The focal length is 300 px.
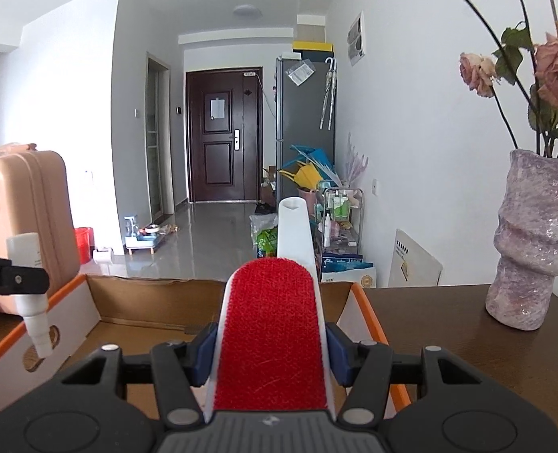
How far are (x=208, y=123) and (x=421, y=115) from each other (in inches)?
148.31

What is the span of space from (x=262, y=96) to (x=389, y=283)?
3663mm

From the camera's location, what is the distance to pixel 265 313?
0.420 ft

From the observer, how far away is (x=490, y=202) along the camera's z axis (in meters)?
0.659

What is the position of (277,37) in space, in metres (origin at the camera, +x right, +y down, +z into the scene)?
(-0.001, -2.718, 3.642)

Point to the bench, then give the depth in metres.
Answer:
[452, 330], 0.316 metres

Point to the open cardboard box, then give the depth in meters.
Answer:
(143, 294), 0.310 meters

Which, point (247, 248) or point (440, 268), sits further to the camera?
point (247, 248)

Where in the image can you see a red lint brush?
(271, 338)

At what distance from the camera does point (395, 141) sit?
1311 mm

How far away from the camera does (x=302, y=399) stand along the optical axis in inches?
3.54

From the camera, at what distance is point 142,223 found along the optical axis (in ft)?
9.764

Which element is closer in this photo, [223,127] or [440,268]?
[440,268]

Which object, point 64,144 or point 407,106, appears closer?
point 407,106

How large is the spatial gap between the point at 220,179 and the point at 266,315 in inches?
178.38

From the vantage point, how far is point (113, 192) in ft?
7.599

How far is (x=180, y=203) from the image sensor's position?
4418 millimetres

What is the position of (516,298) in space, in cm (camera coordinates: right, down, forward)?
(32.2, 8.5, 29.9)

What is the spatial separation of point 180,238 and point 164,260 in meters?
0.548

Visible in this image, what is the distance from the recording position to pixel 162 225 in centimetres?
332.0
